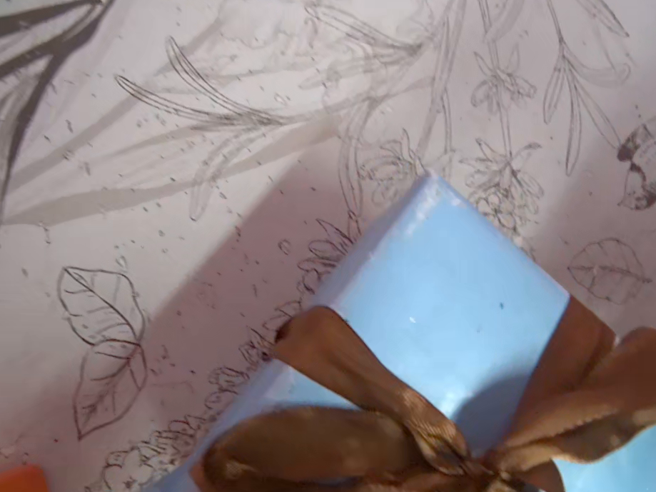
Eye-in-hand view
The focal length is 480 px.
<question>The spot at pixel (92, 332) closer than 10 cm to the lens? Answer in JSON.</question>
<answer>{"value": false}</answer>
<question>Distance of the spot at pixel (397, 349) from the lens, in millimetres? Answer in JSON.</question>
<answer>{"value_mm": 141}</answer>
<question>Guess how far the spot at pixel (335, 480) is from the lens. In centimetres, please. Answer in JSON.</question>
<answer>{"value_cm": 12.2}</answer>
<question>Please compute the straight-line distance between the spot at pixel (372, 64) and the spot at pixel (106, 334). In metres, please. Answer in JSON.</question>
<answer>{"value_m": 0.178}</answer>
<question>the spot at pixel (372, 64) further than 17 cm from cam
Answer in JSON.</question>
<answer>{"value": true}</answer>
